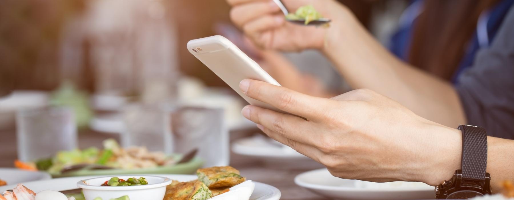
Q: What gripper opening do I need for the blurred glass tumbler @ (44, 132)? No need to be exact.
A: 0.07 meters
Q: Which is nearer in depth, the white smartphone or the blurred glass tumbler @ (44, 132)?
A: the white smartphone
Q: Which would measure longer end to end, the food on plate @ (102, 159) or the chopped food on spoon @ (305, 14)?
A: the food on plate
